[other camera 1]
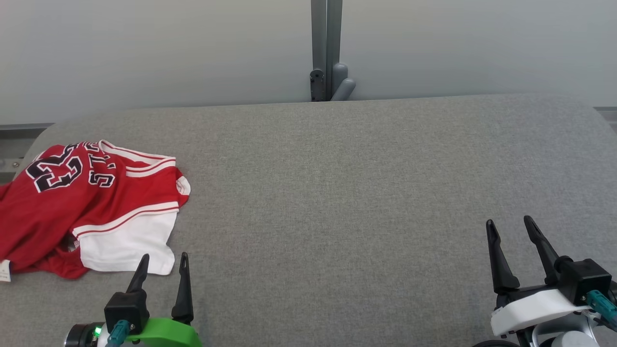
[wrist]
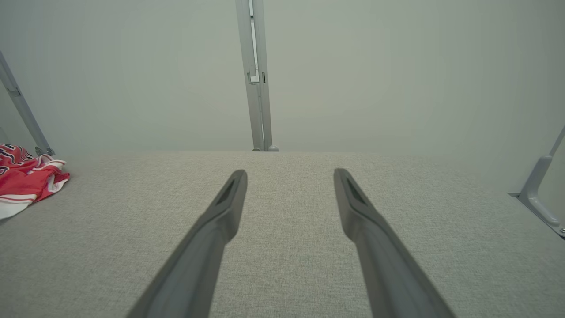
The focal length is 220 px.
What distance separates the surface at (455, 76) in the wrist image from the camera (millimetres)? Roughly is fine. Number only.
628

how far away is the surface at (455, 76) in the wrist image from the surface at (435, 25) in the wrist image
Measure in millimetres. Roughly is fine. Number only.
161

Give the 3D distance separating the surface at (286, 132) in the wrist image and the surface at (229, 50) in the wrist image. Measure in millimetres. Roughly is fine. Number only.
323

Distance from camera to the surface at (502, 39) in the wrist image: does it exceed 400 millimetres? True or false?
true

